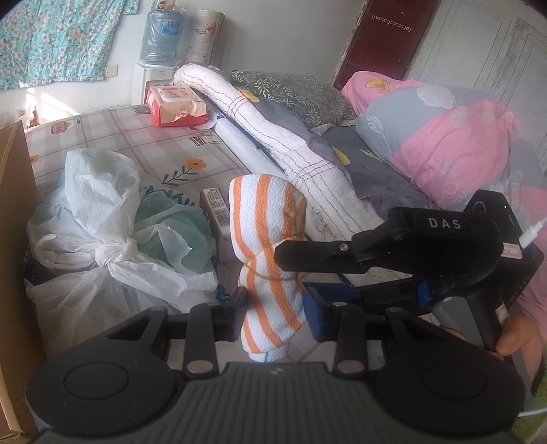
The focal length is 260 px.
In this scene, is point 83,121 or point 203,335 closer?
point 203,335

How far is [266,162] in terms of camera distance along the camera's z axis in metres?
0.444

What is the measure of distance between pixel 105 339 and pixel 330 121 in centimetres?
68.2

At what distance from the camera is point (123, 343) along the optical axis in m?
0.063

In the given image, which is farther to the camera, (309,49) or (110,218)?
(309,49)

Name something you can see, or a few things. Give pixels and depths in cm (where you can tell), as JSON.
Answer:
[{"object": "patterned mattress", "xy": [164, 150], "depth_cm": 41.8}, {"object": "rolled white blanket", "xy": [274, 136], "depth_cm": 44.5}, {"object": "small carton", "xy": [215, 208], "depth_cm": 27.5}, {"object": "cardboard box wall", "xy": [14, 204]}, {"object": "orange-and-white striped towel", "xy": [267, 218], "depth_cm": 15.2}]

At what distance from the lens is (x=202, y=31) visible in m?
1.314

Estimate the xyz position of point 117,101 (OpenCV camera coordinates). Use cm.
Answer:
(-117.5, -97.4, 143.4)

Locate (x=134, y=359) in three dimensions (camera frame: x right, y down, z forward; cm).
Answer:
(-4.0, 3.5, 5.7)

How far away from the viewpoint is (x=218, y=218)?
26.5 cm

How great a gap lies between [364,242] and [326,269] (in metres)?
0.029

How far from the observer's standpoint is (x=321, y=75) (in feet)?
8.140

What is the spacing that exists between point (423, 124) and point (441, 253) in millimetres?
496

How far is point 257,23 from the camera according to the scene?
1.580 metres

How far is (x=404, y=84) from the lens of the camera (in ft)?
2.244

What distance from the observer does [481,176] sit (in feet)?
1.311

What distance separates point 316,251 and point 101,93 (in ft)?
6.532

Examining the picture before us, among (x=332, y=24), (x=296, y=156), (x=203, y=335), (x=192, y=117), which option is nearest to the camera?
(x=203, y=335)
